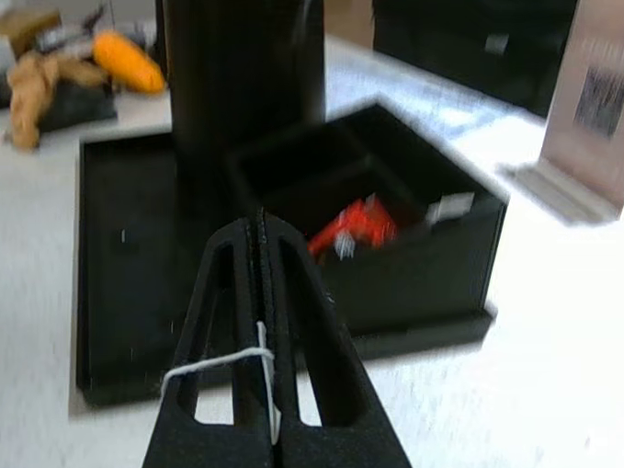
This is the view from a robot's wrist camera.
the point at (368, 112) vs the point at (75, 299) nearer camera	point at (75, 299)
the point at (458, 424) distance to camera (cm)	32.3
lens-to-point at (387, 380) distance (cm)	34.7
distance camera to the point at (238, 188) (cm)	40.9
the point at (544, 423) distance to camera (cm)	32.7
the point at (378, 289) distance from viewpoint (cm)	33.6
